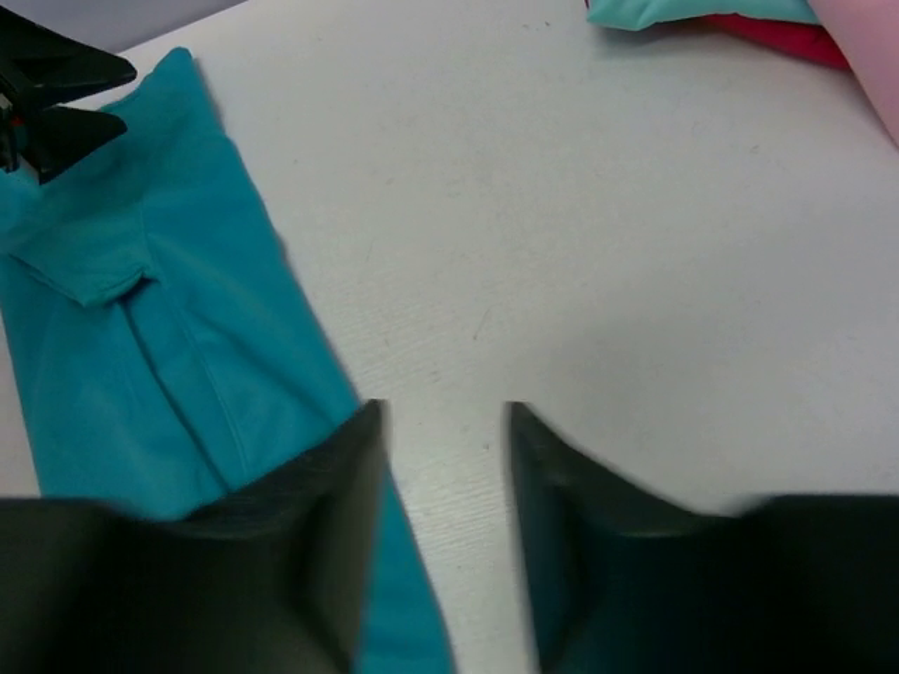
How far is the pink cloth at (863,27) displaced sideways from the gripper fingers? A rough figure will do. Right by 0.24 metres.
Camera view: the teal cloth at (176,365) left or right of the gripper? Left.
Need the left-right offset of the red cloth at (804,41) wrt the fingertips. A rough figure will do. Right by 0.23 metres.
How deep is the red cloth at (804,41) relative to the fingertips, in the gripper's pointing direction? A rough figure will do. Approx. 0.29 metres.
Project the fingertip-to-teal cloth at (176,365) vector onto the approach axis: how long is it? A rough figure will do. Approx. 0.14 metres.
